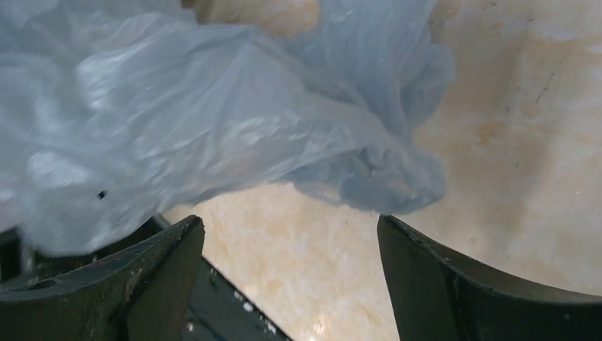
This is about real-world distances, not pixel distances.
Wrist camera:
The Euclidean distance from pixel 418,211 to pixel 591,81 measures 4.3in.
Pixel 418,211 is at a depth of 8.3in.
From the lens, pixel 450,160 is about 7.9in away.
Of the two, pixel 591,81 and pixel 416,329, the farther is pixel 591,81.
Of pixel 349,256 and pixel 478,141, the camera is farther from pixel 349,256.
